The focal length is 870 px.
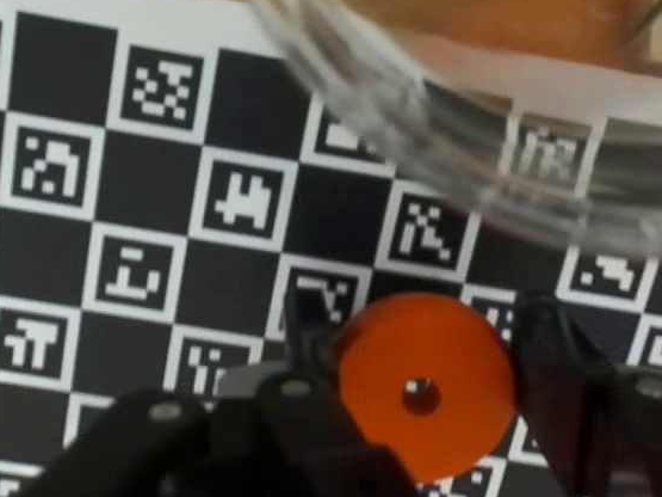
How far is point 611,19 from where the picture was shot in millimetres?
177

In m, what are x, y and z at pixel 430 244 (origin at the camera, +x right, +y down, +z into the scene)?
(0.021, -0.001, 0.186)

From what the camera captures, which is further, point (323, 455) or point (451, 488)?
point (451, 488)

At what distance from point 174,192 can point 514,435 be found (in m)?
0.093

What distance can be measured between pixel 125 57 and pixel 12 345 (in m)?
0.067

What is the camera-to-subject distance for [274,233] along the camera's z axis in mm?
183

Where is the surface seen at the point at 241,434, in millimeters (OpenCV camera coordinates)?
(-13, 26, 123)

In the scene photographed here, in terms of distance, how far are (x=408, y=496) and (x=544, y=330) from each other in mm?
68

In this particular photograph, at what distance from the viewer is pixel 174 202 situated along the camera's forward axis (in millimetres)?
179

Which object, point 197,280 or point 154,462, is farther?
point 197,280

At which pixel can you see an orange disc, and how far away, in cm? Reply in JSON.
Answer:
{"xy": [440, 425], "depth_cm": 16.7}

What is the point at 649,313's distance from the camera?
0.195 meters

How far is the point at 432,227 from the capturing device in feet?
0.608

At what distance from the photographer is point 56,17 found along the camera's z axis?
6.52 inches

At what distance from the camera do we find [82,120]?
172 mm

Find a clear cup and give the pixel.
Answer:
[607,237]

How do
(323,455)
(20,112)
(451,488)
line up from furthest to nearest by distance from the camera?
1. (451,488)
2. (20,112)
3. (323,455)

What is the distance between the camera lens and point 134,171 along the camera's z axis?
17.6cm
